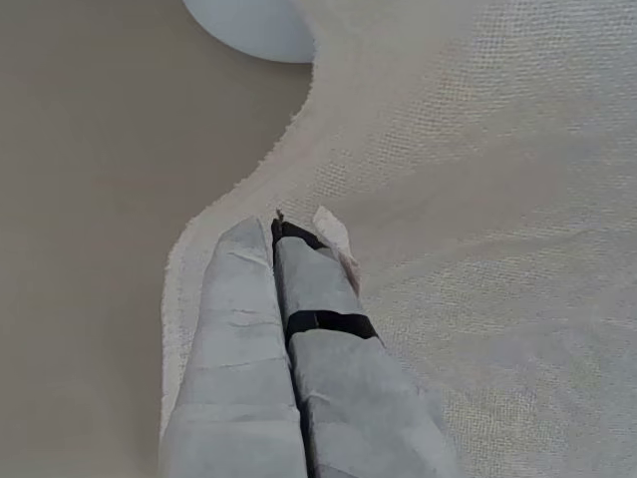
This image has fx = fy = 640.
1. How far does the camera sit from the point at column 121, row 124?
0.240 m
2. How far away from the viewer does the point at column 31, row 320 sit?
0.220 m
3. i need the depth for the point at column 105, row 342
0.223 m
